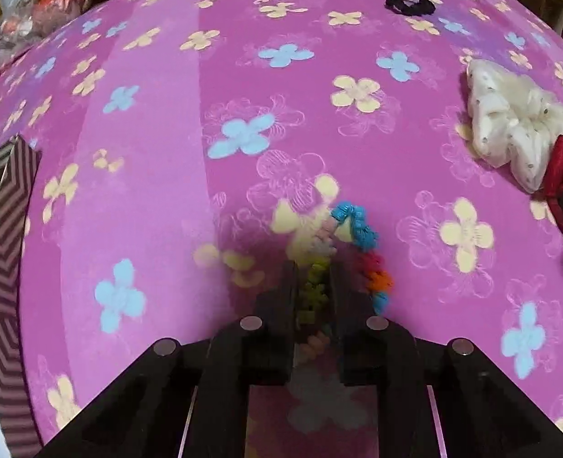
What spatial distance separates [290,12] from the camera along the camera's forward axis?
9.16 inches

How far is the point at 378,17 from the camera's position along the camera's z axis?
22.4 cm

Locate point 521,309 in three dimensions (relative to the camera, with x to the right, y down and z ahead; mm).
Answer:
(134, 51, 112)

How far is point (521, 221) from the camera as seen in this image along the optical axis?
5.15 inches

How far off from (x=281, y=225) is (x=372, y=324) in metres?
0.080

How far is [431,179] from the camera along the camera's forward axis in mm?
147

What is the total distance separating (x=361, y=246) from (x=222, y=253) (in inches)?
2.75

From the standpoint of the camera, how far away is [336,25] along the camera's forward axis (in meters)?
0.217

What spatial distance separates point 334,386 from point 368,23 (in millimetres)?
306

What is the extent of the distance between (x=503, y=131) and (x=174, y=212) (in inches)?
8.12

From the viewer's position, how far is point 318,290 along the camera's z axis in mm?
127

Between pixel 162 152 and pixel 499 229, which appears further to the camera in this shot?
pixel 162 152

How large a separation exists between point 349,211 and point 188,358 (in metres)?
0.106

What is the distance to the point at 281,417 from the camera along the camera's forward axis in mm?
109

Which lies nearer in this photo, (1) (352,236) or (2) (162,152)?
(1) (352,236)

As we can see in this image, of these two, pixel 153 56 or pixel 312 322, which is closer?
pixel 312 322

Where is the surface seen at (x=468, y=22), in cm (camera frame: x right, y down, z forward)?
(23.8, -26.6, 22.9)

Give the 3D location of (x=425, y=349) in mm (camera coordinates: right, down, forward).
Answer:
(39, 35, 66)

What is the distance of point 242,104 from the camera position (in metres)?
0.179

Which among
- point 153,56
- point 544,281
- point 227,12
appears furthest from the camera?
point 227,12

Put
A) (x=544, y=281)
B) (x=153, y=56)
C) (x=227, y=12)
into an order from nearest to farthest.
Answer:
(x=544, y=281) < (x=153, y=56) < (x=227, y=12)

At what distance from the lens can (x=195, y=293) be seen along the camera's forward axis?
0.134 meters

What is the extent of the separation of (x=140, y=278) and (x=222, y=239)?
0.052 m
